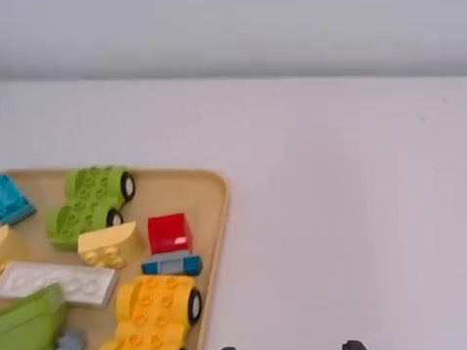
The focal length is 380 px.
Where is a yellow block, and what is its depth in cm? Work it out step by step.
Position in the image: (105, 247)
Edges: (106, 227), (116, 268)
Span in the image = √((116 − 106)² + (268 − 227)²) = 42 px
Physical span ≈ 3.7 cm
Distance from the camera = focal length × physical span / span in the image = 380 × 3.7 / 42 = 33.5 cm
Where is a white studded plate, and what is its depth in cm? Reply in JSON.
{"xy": [82, 283], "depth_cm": 31.6}
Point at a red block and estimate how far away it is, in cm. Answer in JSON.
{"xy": [168, 231], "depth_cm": 33.3}
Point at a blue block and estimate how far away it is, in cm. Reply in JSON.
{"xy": [4, 197], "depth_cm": 37.3}
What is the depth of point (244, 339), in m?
0.299
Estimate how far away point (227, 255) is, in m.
0.347
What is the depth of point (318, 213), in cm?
37.3
